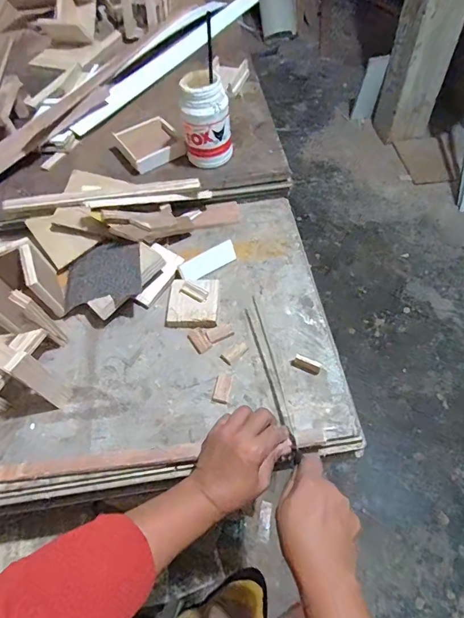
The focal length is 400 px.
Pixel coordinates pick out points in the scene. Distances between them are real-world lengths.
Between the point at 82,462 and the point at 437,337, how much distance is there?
1388 millimetres

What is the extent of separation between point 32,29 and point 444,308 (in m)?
1.636

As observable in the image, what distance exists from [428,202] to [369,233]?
345 millimetres

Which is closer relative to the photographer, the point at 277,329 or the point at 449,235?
the point at 277,329

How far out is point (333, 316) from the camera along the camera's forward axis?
1536mm

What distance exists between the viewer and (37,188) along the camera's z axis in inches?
28.83

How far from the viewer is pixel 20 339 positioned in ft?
1.750

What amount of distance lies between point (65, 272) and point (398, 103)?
1976 mm

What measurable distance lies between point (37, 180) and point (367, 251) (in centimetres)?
140.7

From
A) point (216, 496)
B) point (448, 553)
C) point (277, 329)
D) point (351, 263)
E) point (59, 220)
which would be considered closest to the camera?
point (216, 496)

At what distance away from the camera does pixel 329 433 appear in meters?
0.489

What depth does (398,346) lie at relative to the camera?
4.846 ft

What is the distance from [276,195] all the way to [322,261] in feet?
3.407

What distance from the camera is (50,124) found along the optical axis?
73.5 cm

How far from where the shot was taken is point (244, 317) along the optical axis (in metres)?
0.593

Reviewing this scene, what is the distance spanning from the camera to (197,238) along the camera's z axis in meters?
0.683

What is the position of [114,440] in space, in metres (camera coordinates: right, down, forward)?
(-0.148, 0.165, 0.500)

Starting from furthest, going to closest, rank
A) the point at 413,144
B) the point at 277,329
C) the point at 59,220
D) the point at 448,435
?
the point at 413,144 → the point at 448,435 → the point at 59,220 → the point at 277,329

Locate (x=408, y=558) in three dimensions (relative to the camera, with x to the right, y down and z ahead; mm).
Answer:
(491, 695, 1110)

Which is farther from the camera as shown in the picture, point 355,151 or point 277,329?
point 355,151

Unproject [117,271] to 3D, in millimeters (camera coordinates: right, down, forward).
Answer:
(-171, -57, 597)

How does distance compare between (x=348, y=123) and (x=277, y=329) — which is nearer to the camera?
(x=277, y=329)

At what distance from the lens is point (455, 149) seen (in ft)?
6.937
